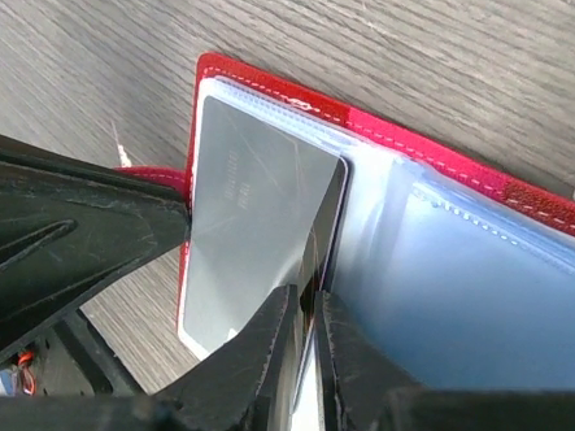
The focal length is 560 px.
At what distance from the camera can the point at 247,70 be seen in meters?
0.157

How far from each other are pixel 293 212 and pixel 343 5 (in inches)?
2.04

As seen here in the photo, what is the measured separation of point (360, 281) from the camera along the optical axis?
5.33 inches

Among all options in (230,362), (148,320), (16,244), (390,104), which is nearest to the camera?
(230,362)

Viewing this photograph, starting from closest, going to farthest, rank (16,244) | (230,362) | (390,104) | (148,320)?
(230,362), (390,104), (16,244), (148,320)

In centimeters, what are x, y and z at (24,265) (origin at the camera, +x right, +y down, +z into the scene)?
(-7.4, 1.4, 16.1)

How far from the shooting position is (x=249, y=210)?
16.1cm

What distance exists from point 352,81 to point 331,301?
52 millimetres

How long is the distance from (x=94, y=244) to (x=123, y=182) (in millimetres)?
21

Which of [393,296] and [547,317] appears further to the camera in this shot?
[393,296]

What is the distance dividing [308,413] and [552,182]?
0.101 metres

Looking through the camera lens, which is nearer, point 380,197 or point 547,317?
point 547,317

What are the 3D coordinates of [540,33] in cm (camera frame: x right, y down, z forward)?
(4.6, -3.3, 10.1)

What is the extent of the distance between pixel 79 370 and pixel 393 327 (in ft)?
0.655

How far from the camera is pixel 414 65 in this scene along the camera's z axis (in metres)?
0.121

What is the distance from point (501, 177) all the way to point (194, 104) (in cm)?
10.2

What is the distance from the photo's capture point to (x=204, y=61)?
0.171 metres

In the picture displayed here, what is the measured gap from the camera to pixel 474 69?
4.38 inches

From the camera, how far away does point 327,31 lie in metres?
0.136

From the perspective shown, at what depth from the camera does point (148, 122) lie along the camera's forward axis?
0.202 m

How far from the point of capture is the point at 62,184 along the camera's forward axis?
157 mm

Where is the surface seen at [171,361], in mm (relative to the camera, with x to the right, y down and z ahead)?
(-47, 59, 228)

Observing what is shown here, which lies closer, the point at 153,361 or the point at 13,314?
the point at 13,314
